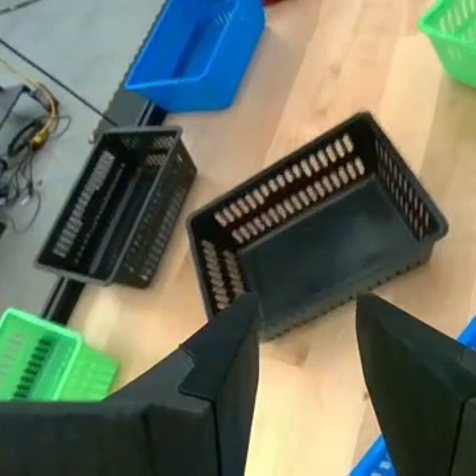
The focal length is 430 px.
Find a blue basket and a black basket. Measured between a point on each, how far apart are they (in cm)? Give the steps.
Blue basket: pixel (189, 66), depth: about 50.5 cm
Black basket: pixel (331, 224), depth: about 32.9 cm
Difference in the image plane: about 23.9 cm
Depth difference = 50.5 - 32.9 = 17.6 cm
Distance = sqrt(difference in the image plane^2 + depth difference^2) = sqrt(23.9^2 + 17.6^2) = 29.7 cm
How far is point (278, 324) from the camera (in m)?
0.283
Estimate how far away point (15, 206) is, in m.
2.233
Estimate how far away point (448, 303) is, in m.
0.265
